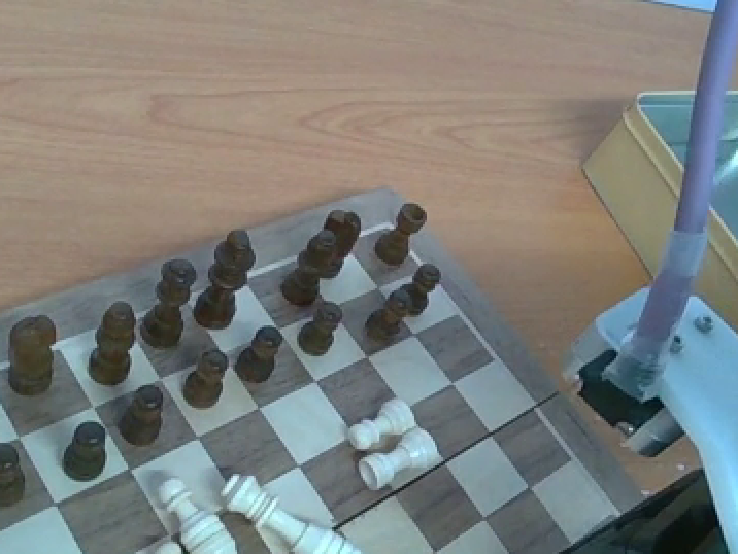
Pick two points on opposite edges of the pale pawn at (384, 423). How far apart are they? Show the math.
Actual size ≈ 2.9 cm
Opposite edges: (351, 446), (408, 408)
Size in pixels = sqrt((408 - 351)^2 + (446 - 408)^2) = 69 px
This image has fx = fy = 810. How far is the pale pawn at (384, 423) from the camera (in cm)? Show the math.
Depth = focal length * actual size / size in pixels = 810 * 2.9 / 69 = 34.0 cm
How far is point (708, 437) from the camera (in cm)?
21.6
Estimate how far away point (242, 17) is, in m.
0.52
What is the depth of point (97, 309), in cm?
34.3
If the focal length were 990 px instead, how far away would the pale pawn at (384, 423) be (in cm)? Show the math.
Depth = focal length * actual size / size in pixels = 990 * 2.9 / 69 = 41.6 cm
